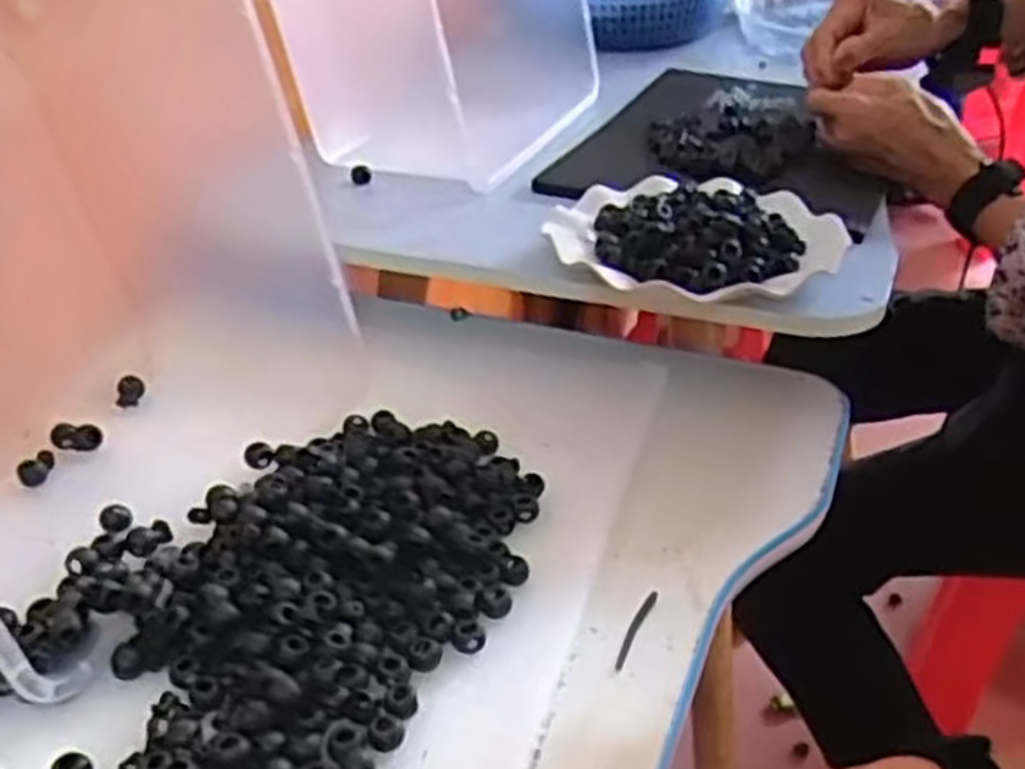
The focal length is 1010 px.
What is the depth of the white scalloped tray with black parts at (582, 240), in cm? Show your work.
Endpoints: (552, 249), (847, 228)
Actual span ≈ 19.0 cm
Span in the image = √((847 − 552)² + (249 − 228)²) = 296 px
Depth = focal length × actual span / span in the image = 1010 × 19.0 / 296 = 64.8 cm
